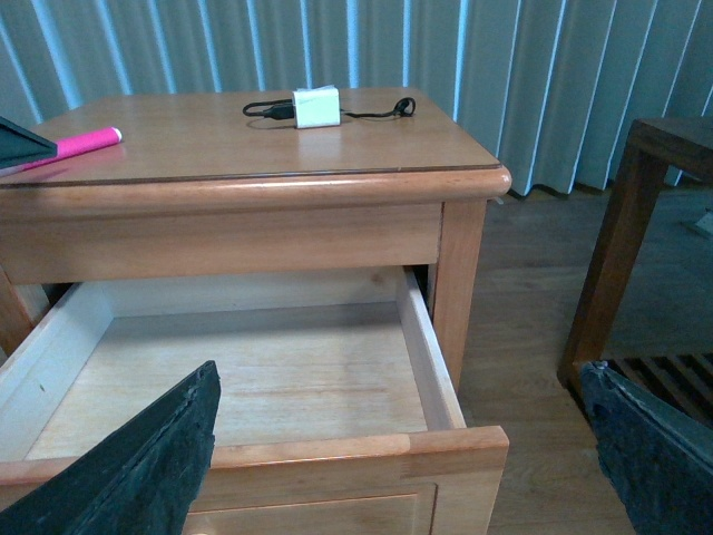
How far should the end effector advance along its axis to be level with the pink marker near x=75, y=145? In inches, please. Roughly 13.0 in.
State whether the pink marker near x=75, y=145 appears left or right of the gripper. Left.
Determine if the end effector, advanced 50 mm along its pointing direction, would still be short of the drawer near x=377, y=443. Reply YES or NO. YES.
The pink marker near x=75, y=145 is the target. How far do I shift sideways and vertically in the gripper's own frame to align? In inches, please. 10.5 in left and 1.2 in down.
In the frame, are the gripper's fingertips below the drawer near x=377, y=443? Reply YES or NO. NO.
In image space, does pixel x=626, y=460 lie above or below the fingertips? Below.
